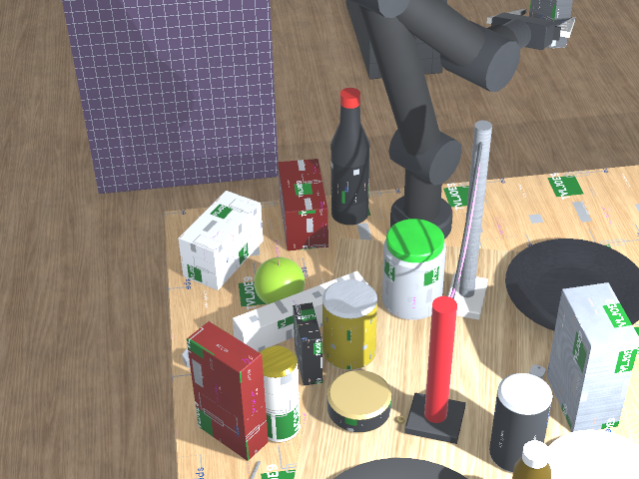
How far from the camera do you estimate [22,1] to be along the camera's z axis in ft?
12.648

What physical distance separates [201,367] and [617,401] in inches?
20.92

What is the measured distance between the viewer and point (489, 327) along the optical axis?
1.589 meters

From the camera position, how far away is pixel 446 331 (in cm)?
132.9

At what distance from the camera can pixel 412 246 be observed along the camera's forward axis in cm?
153.2

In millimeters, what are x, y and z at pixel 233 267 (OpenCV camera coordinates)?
(-131, 43, 1676)

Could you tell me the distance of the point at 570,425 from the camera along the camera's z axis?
1.446 metres

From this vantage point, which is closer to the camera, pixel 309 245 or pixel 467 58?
pixel 467 58

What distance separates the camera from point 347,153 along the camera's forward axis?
167.3cm

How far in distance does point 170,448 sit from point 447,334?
3.929 ft

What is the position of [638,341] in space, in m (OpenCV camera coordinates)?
(0.387, 0.124, 1.343)

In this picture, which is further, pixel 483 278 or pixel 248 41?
pixel 248 41

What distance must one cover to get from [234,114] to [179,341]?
142.9 cm

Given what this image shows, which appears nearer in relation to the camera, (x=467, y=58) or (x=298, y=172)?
(x=467, y=58)

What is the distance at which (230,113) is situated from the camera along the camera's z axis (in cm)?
292.2

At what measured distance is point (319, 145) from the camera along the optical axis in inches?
125.81

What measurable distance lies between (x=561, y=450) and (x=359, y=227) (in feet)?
1.703
